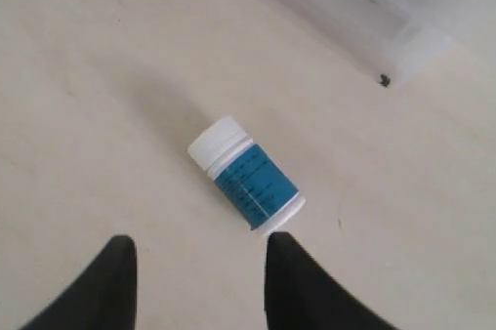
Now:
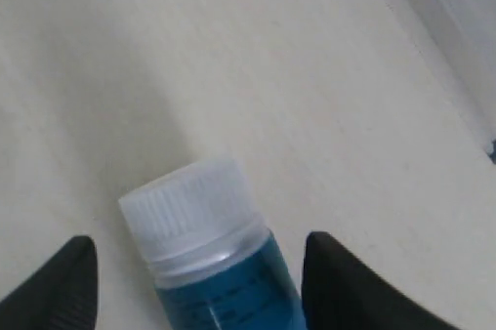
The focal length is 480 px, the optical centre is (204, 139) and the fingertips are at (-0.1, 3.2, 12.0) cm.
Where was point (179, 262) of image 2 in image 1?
[217, 163]
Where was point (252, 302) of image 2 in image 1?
[251, 168]
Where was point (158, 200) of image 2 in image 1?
[200, 140]
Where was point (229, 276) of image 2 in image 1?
[238, 160]
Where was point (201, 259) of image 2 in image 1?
[225, 158]
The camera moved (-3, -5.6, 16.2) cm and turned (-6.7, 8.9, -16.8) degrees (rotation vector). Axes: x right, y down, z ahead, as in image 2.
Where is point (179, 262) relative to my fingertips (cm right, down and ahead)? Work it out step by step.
Same point in image 1: (217, 163)
Lens distortion: small
Without the rotation = (217, 163) rotated by (6.7, -8.9, 16.8) degrees = (144, 99)
Shift in y = 99 - 262 = -163 px
Pixels from centre = 99 - 139 = -40 px
Depth = (focal length × move down - pixels from centre × move ahead) / shift = (480 × (-5.6) - (-40) × 16.2) / (-163) = (-2688 - (-648)) / (-163) = -2040 / (-163) = 12.5 cm
Right of the camera = (x - centre x) × depth / focal length = (179 - 204) × 12.5 / 480 = -0.7 cm
Down from the camera = (y - centre y) × depth / focal length = (262 - 139) × 12.5 / 480 = 3.2 cm
From the fingertips = (right, down, depth) - fingertips = (-0.7, 3.2, 12.5) - (-0.1, 3.2, 12.0) = (-0.6, 0.0, 0.5) cm
Between the fingers? yes
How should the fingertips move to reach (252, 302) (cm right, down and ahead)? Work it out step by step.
Same point in image 1: (251, 168)
Lens distortion: small
Without the rotation = (251, 168) rotated by (6.7, -8.9, 16.8) degrees = (175, 114)
Shift in y = 114 - 302 = -188 px
Pixels from centre = 114 - 139 = -25 px
Depth = (focal length × move down - pixels from centre × move ahead) / shift = (480 × (-5.6) - (-25) × 16.2) / (-188) = (-2688 - (-405)) / (-188) = -2283 / (-188) = 12.1 cm
Right of the camera = (x - centre x) × depth / focal length = (252 - 204) × 12.1 / 480 = 1.2 cm
Down from the camera = (y - centre y) × depth / focal length = (302 - 139) × 12.1 / 480 = 4.1 cm
From the fingertips = (right, down, depth) - fingertips = (1.2, 4.1, 12.1) - (-0.1, 3.2, 12.0) = (1.3, 0.9, 0.1) cm
Between the fingers? yes
